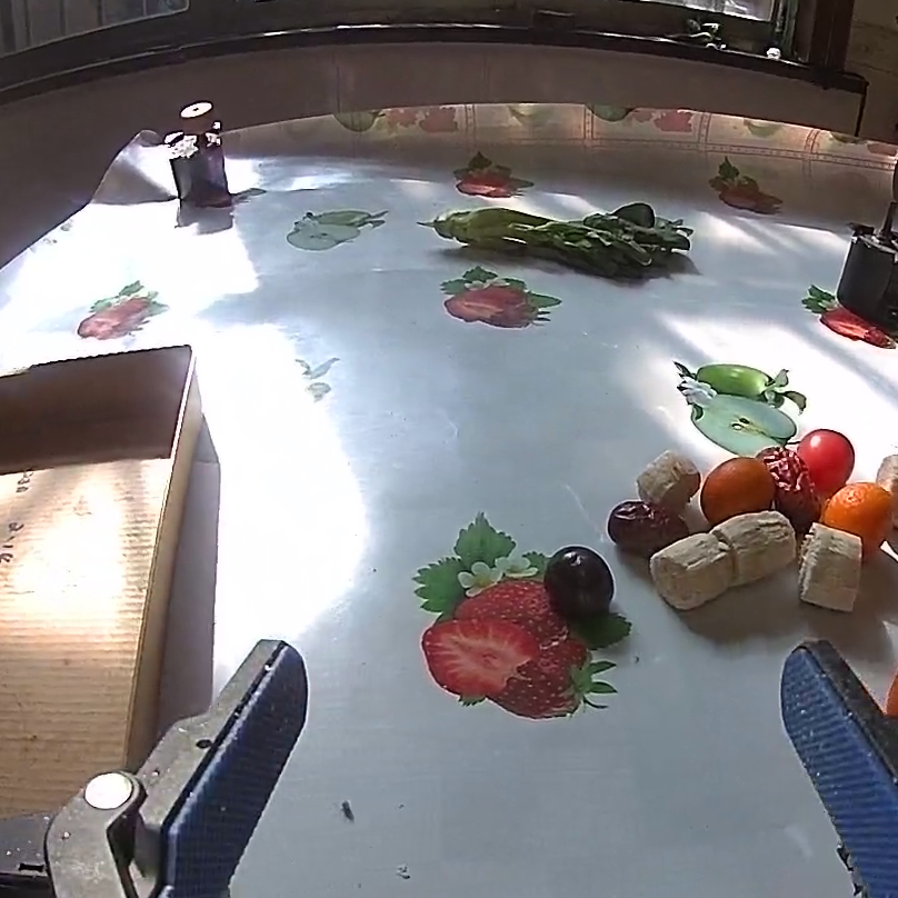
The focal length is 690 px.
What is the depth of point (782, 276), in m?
0.523
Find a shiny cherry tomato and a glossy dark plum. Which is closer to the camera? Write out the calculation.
Shiny cherry tomato: pixel (827, 452), depth ≈ 30.5 cm
Glossy dark plum: pixel (579, 584), depth ≈ 24.3 cm
Depths: 24.3 < 30.5
Closer to the camera: glossy dark plum
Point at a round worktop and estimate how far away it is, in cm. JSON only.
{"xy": [549, 878], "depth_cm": 17.4}
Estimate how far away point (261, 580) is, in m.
0.252
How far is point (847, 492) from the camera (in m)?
0.272
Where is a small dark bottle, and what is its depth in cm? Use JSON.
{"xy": [199, 161], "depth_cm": 57.0}
